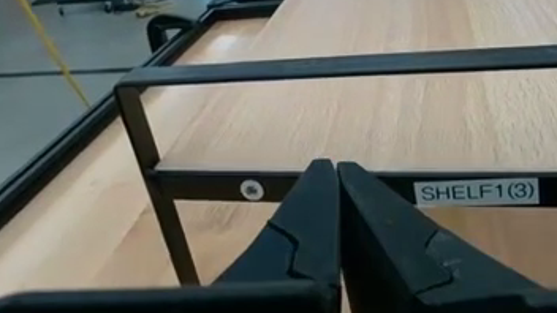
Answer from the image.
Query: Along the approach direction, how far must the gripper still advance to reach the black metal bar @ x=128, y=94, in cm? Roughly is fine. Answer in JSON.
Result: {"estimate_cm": 5}
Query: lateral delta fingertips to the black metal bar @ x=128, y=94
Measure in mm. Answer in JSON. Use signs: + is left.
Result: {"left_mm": 60}
